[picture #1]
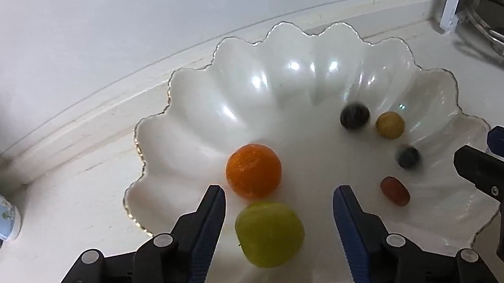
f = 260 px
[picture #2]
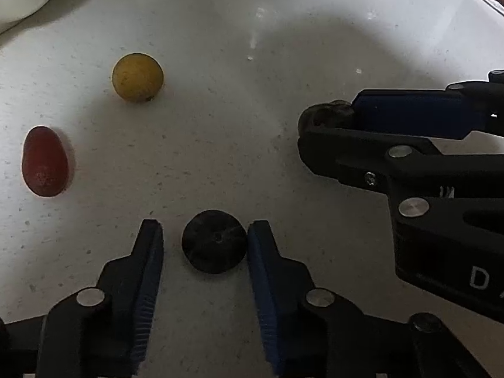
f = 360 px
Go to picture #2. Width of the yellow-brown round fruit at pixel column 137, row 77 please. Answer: Something like 2.4 cm.
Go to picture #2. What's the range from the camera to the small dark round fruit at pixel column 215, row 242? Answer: I'd say 11.7 cm.
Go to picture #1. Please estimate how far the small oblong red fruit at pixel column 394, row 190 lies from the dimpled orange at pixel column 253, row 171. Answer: About 11.5 cm.
